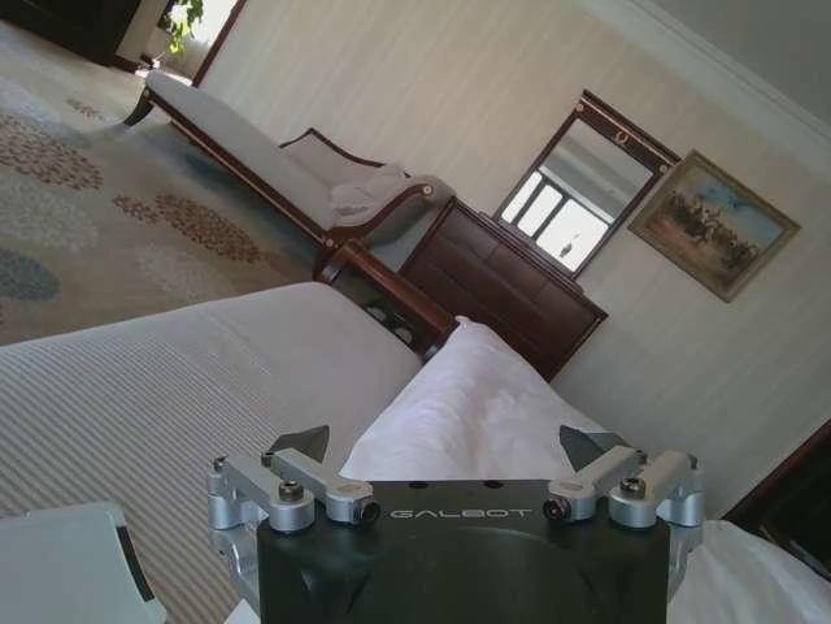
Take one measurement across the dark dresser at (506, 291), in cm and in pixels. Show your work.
Physical size ≈ 112.3 cm
Edge pixels: (427, 234), (580, 344)
Apparent size = √((580 - 427)² + (344 - 234)²) = 188 px
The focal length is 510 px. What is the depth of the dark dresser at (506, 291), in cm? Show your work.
Depth = focal length · physical size / apparent size = 510 · 112.3 / 188 = 304.6 cm
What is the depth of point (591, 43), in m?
3.215
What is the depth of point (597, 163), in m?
3.270
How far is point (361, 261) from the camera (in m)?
1.687
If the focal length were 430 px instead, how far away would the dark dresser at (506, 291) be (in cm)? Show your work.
Depth = focal length · physical size / apparent size = 430 · 112.3 / 188 = 256.9 cm
